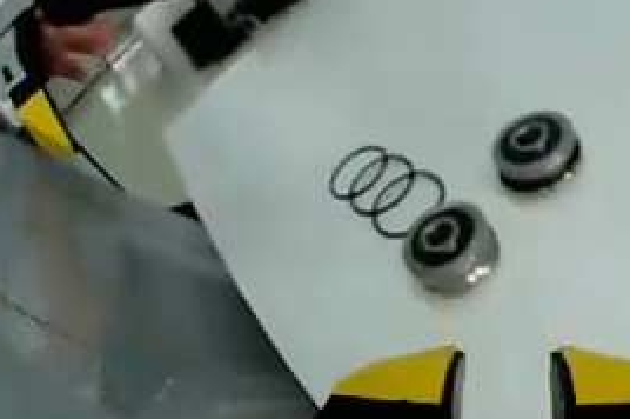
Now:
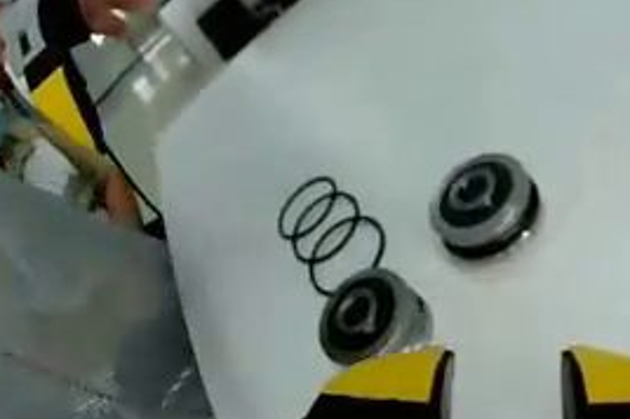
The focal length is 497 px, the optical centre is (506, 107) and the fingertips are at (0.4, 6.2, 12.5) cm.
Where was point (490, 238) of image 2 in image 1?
[543, 175]
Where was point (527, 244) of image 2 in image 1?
[571, 182]
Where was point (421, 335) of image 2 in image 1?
[494, 254]
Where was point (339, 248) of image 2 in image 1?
[399, 199]
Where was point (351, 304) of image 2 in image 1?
[433, 229]
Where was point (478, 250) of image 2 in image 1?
[534, 183]
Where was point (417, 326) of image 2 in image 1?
[492, 245]
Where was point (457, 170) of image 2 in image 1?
[512, 124]
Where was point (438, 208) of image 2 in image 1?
[499, 151]
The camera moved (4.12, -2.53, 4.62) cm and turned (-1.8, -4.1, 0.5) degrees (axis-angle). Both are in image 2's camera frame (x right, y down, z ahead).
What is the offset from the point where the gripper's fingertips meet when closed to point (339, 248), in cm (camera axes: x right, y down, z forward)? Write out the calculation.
Match in image 1: (399, 199)
Lens distortion: too large to triangulate
Depth by eye ≈ 22.4 cm
Right of the camera ≈ -8.1 cm
Down from the camera ≈ 6.8 cm
From the fingertips = (right, down, depth) − fingertips = (-8.1, 6.8, 22.4) − (0.4, 6.2, 12.5) = (-8.5, 0.6, 9.9) cm
Between the fingers? no
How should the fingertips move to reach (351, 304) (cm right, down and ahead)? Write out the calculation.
Match in image 1: (433, 229)
Lens distortion: too large to triangulate
Depth by eye ≈ 16.7 cm
Right of the camera ≈ -5.7 cm
Down from the camera ≈ 7.3 cm
From the fingertips = (right, down, depth) − fingertips = (-5.7, 7.3, 16.7) − (0.4, 6.2, 12.5) = (-6.1, 1.1, 4.2) cm
Between the fingers? no
